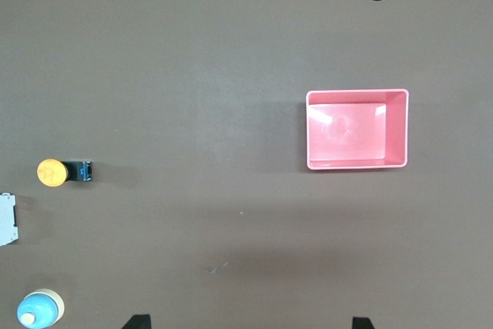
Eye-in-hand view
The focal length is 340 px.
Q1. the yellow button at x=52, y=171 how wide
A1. Roughly 4.0 cm

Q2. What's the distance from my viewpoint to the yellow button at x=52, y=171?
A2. Roughly 46.9 cm

